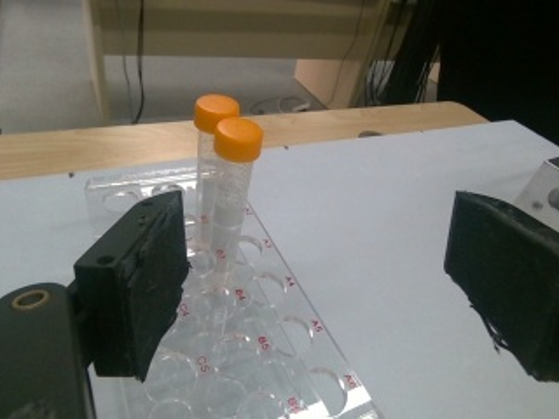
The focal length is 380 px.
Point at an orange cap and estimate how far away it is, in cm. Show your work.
Pixel: (238, 144)
Edges: (215, 136), (261, 143)
Size in the image = √((261 - 215)² + (143 - 136)²) = 47 px
Real size ≈ 2.0 cm
Depth = focal length × real size / size in the image = 380 × 2.0 / 47 = 16.2 cm
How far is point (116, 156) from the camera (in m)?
0.363
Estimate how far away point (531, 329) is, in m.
0.075
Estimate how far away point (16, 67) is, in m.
1.818
